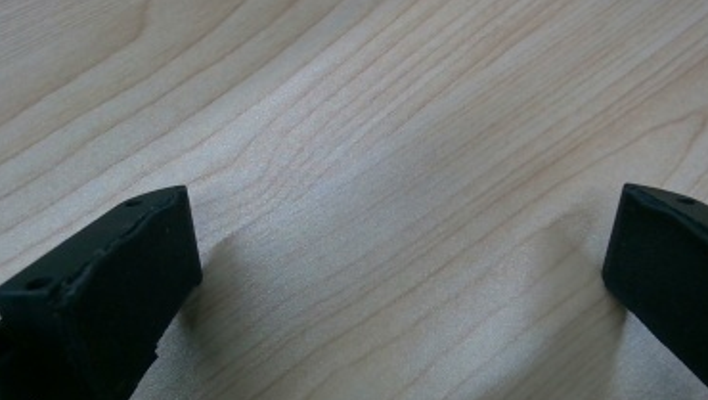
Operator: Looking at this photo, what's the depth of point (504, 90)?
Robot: It's about 11.6 cm away.
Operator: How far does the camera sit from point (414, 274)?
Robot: Looks like 9.6 cm.
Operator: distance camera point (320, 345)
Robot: It's roughly 9.0 cm from the lens.
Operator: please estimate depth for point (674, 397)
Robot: It's about 8.2 cm away.
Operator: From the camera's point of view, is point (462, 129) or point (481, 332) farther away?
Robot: My answer is point (462, 129).
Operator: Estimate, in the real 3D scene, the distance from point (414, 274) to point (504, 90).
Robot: Roughly 5.9 cm in a straight line.
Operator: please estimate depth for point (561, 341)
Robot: 8.8 cm from the camera.
